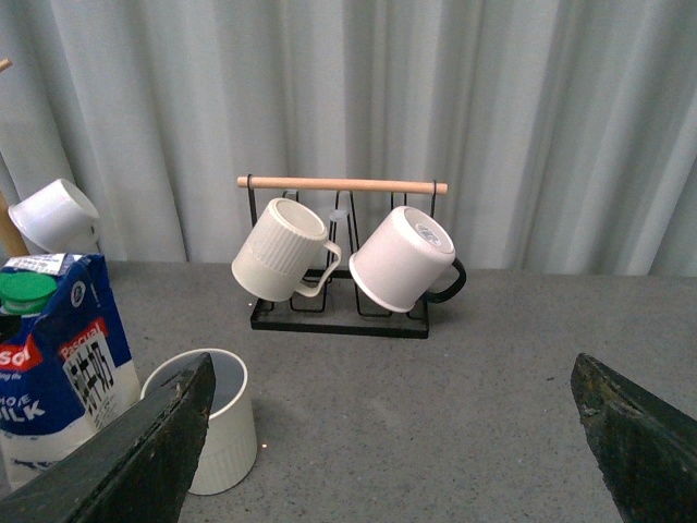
How much left-right adjustment before the fingers are lined up with the milk at (59, 361)? 182 millimeters left
How much should the hand move up or down, in its own frame, to line up with the cup at (230, 445)? 222 millimeters down
What lateral offset do the fingertips have to make up to be aligned with the cup at (230, 445)? 102 millimeters left
The wooden bar at (339, 185) sideways from the fingers: how far? 22 millimeters left
gripper to the smooth white mug at (402, 259): go left or go right? Right
Lateral offset direction of the ribbed mug at (280, 251) relative to the TCP: left or right? Left
How far does the wooden bar at (339, 185) lie from the point of view of this shot? 515 millimeters
